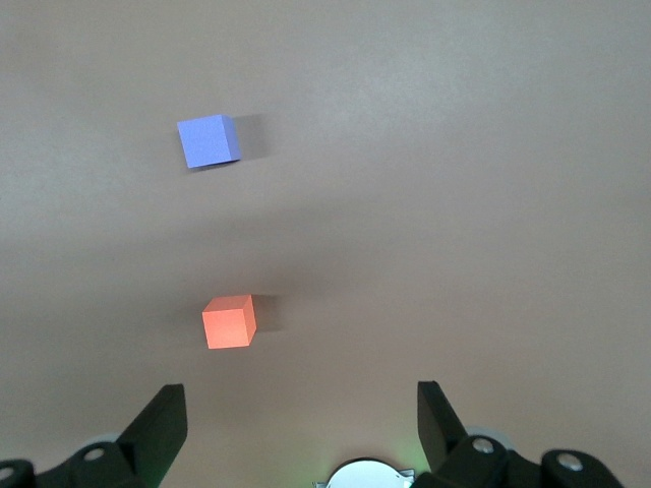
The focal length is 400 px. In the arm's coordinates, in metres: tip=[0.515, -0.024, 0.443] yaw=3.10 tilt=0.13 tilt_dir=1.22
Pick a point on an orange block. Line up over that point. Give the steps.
Orange block: pixel (229, 317)
Going straight down, the gripper lands at: (329, 216)
Offset right in the image ≈ -0.146 m
Offset up in the image ≈ -0.140 m
Image right, in the arm's axes = (cos(yaw), sin(yaw)) = (cos(3.10), sin(3.10)) = (-0.999, 0.042)
Image up, in the arm's axes = (-sin(yaw), cos(yaw)) = (-0.042, -0.999)
Move = offset right * image right + offset up * image up = -0.146 * (-0.999, 0.042) + (-0.140) * (-0.042, -0.999) = (0.152, 0.134) m
Goal = tip + move = (0.515, -0.024) + (0.152, 0.134) = (0.667, 0.110) m
Distance to move = sqrt(0.152^2 + 0.134^2) = 0.203 m
Already lined up (within 0.02 m)? 0.203 >= 0.02, so no
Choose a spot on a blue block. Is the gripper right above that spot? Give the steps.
Blue block: pixel (209, 137)
Going straight down, the gripper lands at: (329, 216)
Offset right in the image ≈ -0.153 m
Offset up in the image ≈ 0.115 m
Image right, in the arm's axes = (cos(yaw), sin(yaw)) = (cos(3.10), sin(3.10)) = (-0.999, 0.042)
Image up, in the arm's axes = (-sin(yaw), cos(yaw)) = (-0.042, -0.999)
Move = offset right * image right + offset up * image up = -0.153 * (-0.999, 0.042) + 0.115 * (-0.042, -0.999) = (0.148, -0.121) m
Goal = tip + move = (0.515, -0.024) + (0.148, -0.121) = (0.663, -0.145) m
Distance to move = sqrt(0.148^2 + (-0.121)^2) = 0.191 m
Lined up (within 0.02 m)? 0.191 >= 0.02, so no
